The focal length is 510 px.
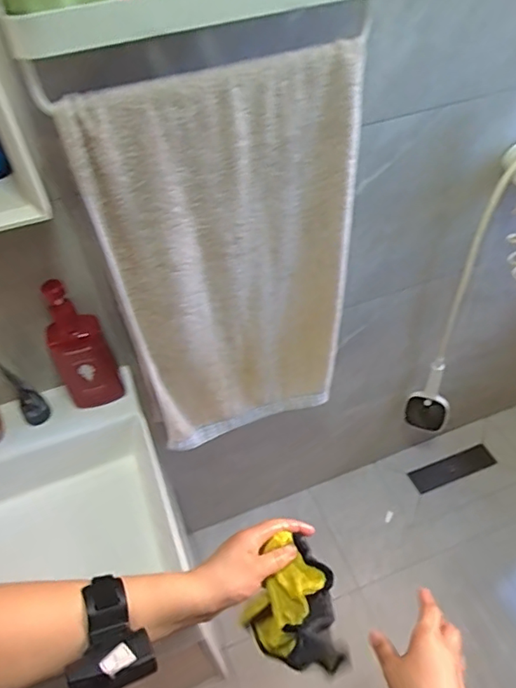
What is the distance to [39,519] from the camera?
94.5 centimetres

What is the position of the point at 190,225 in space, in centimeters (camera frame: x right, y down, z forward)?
(-9.1, -16.0, 68.4)

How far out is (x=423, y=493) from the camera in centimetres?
164.2

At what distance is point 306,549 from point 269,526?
48mm

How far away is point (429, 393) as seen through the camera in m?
1.445

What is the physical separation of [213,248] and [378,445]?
44.62 inches

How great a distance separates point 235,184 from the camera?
66.5 cm

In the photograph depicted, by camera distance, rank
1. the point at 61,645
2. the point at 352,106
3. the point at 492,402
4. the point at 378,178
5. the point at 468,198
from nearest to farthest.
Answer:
1. the point at 61,645
2. the point at 352,106
3. the point at 378,178
4. the point at 468,198
5. the point at 492,402

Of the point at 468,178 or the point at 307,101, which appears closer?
the point at 307,101

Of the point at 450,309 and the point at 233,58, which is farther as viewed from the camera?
the point at 450,309

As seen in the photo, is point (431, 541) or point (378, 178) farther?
point (431, 541)

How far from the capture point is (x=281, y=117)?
2.039ft

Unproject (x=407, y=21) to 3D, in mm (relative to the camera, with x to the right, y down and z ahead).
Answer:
(212, -457, 720)

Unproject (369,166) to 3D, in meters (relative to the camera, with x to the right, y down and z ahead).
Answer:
(0.188, -0.300, 0.856)

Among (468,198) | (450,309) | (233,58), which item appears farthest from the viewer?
(450,309)

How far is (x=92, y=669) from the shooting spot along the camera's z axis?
416mm

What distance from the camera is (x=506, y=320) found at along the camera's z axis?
4.543 ft

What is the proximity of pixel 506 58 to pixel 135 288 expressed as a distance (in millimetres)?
699

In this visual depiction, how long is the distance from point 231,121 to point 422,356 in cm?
90.2

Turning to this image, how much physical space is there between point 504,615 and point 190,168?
148.7 cm

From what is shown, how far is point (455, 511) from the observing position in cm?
158.2

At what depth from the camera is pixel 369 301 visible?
44.28 inches

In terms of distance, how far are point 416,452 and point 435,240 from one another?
0.906m
